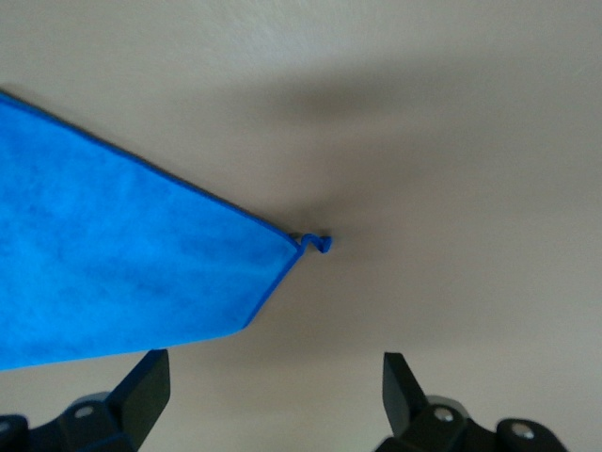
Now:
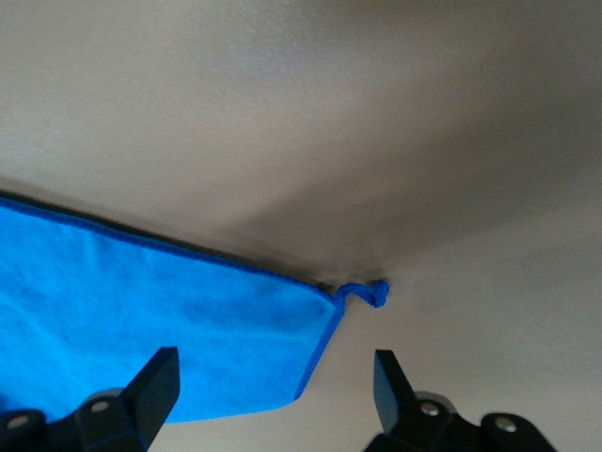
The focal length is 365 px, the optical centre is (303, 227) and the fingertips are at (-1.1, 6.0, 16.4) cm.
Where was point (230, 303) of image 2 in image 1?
[220, 241]
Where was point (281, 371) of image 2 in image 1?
[239, 302]
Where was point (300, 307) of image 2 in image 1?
[271, 250]
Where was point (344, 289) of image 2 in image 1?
[305, 238]
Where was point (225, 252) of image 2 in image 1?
[231, 202]
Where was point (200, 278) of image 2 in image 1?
[206, 218]
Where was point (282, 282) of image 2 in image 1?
[266, 228]
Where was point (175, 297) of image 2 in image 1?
[178, 231]
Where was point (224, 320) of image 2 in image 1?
[209, 255]
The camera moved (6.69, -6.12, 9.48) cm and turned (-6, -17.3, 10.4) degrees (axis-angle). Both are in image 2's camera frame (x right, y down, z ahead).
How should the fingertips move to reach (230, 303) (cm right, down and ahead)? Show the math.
In image 1: (220, 241)
Lens distortion: small
With the camera's turn undone = (220, 241) rotated by (6, 17.3, -10.4) degrees = (331, 207)
Disparity in x = 331 - 230 = 101 px
Pixels from centre = 331 - 303 = 28 px
Depth = (focal length * move right - pixels from centre * move ahead) / disparity = (365 * 6.69 - 28 * 9.48) / 101 = (2441.85 - 265.44) / 101 = 2176.41 / 101 = 21.5 cm
Right of the camera = (x - centre x) * depth / focal length = (230 - 303) * 21.5 / 365 = -4.3 cm
Down from the camera = (y - centre y) * depth / focal length = (303 - 227) * 21.5 / 365 = 4.5 cm
Offset = (right, down, depth) - fingertips = (-4.3, 4.5, 21.5) - (-1.1, 6.0, 16.4) = (-3.2, -1.5, 5.1) cm
Would the fingertips close on that exact spot? no
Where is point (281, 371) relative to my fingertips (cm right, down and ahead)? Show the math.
In image 1: (239, 302)
Lens distortion: small
With the camera's turn undone = (239, 302) rotated by (6, 17.3, -10.4) degrees = (361, 263)
Disparity in y = 263 - 371 = -108 px
Pixels from centre = 263 - 227 = 36 px
Depth = (focal length * move down - pixels from centre * move ahead) / disparity = (365 * (-6.12) - 36 * 9.48) / (-108) = (-2233.8 - 341.28) / (-108) = -2575.08 / (-108) = 23.8 cm
Right of the camera = (x - centre x) * depth / focal length = (281 - 303) * 23.8 / 365 = -1.4 cm
Down from the camera = (y - centre y) * depth / focal length = (371 - 227) * 23.8 / 365 = 9.4 cm
Offset = (right, down, depth) - fingertips = (-1.4, 9.4, 23.8) - (-1.1, 6.0, 16.4) = (-0.3, 3.4, 7.4) cm
Would the fingertips close on that exact spot? no
